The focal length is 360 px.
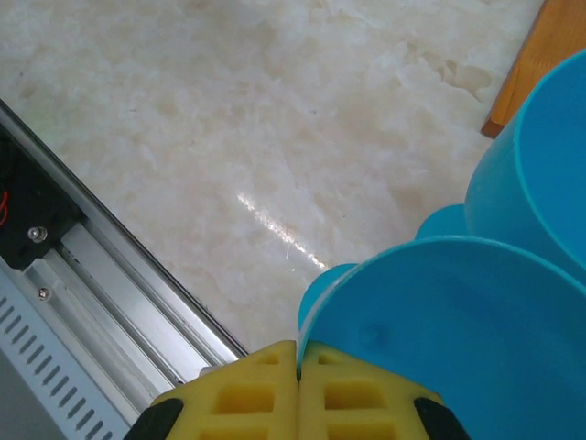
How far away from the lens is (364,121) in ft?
0.96

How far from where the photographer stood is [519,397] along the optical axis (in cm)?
11.3

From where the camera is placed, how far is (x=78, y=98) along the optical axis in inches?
13.13

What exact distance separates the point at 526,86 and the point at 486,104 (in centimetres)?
2.9

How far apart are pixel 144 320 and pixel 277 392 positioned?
0.790 ft

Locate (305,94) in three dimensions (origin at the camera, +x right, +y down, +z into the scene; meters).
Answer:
(0.010, -0.110, 0.306)

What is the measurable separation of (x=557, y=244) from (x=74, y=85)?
0.39 m

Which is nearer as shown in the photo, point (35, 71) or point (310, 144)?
point (310, 144)

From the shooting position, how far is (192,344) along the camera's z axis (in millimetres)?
266

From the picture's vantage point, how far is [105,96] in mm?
330

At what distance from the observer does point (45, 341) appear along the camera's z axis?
0.28 meters

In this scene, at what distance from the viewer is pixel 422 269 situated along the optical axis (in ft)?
0.37

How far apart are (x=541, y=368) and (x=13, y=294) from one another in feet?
1.18

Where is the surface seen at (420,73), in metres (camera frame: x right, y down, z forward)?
(0.106, -0.125, 0.298)

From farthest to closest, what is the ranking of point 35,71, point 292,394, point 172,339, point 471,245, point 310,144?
point 35,71 → point 310,144 → point 172,339 → point 471,245 → point 292,394

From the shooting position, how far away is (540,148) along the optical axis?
0.15 metres

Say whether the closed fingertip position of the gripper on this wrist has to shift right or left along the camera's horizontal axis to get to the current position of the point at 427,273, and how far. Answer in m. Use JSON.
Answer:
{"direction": "right", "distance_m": 0.042}

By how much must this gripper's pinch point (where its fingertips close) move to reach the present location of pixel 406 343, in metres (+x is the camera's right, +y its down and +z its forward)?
(0.041, 0.009, 0.039)

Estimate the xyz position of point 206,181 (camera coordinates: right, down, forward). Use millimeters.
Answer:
(-72, -35, 298)

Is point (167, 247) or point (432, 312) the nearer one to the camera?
point (432, 312)

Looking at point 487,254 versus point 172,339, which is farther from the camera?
point 172,339

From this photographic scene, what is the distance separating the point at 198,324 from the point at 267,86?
0.20 m

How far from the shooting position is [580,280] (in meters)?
0.10

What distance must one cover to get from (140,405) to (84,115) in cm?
25.4

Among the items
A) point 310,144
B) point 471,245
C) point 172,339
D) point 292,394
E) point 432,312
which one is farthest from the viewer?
point 310,144

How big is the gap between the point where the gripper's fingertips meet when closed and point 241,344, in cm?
18.3

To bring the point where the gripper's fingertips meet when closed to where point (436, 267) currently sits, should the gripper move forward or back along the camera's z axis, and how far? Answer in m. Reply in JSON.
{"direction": "forward", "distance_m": 0.019}
